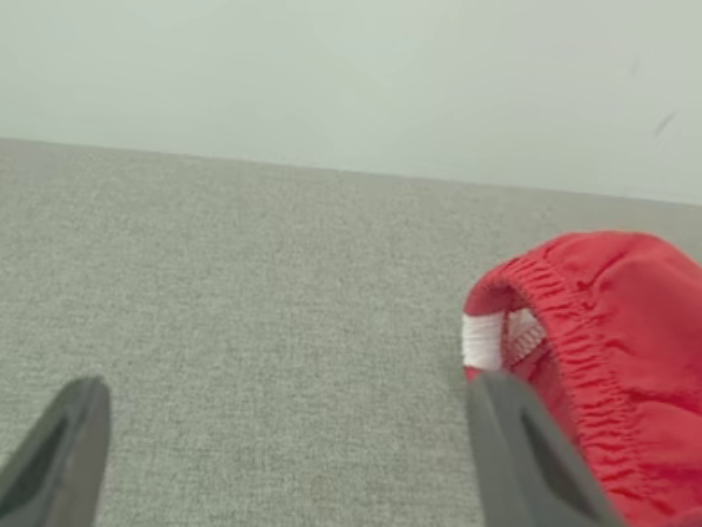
The spot at pixel 421,520 has a depth from the camera of twenty-three centimetres.
The spot at pixel 592,524 has a depth from the camera of eight centimetres.
The spot at pixel 309,249 has a depth from the camera of thirty-six centimetres.
